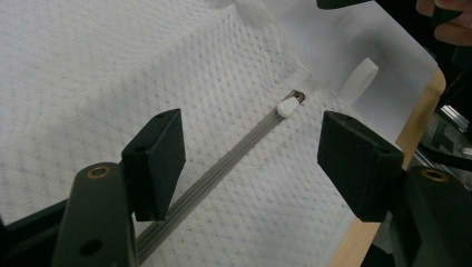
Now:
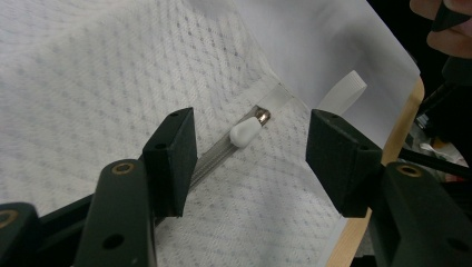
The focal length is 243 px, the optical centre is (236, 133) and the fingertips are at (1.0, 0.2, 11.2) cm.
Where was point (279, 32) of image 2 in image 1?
[308, 37]
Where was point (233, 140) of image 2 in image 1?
[280, 112]
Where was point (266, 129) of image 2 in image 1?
[303, 105]
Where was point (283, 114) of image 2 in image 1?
[315, 95]
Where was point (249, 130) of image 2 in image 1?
[291, 106]
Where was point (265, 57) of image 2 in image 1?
[298, 56]
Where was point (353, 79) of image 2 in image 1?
[367, 64]
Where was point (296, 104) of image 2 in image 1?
[324, 88]
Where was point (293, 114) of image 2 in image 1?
[322, 95]
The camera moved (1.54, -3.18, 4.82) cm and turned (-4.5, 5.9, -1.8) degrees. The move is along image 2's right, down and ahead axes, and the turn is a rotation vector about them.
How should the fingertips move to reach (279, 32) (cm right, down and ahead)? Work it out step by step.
Same point in image 1: (308, 37)
Lens distortion: small, but there's too little parallax to triangulate reliably
Depth by eye ≈ 17.3 cm
Right of the camera = (x - centre x) * depth / focal length = (279 - 236) * 17.3 / 243 = 3.1 cm
Down from the camera = (y - centre y) * depth / focal length = (32 - 133) * 17.3 / 243 = -7.2 cm
Offset = (right, down, depth) - fingertips = (3.1, -7.2, 17.3) - (1.0, 0.2, 11.2) = (2.1, -7.4, 6.1) cm
Would closing now pinch that exact spot? no
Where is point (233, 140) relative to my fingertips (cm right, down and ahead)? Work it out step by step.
Same point in image 1: (280, 112)
Lens distortion: small
With the camera's turn undone = (280, 112) rotated by (4.5, -5.9, 1.8) degrees = (256, 94)
Disparity in y = 94 - 140 = -46 px
Pixels from centre = 94 - 133 = -39 px
Depth = (focal length * move down - pixels from centre * move ahead) / disparity = (243 * (-3.18) - (-39) * 4.82) / (-46) = (-772.74 - (-187.98)) / (-46) = -584.76 / (-46) = 12.7 cm
Right of the camera = (x - centre x) * depth / focal length = (233 - 236) * 12.7 / 243 = -0.2 cm
Down from the camera = (y - centre y) * depth / focal length = (140 - 133) * 12.7 / 243 = 0.4 cm
Offset = (right, down, depth) - fingertips = (-0.2, 0.4, 12.7) - (1.0, 0.2, 11.2) = (-1.2, 0.2, 1.5) cm
Would closing now pinch that exact spot? maybe
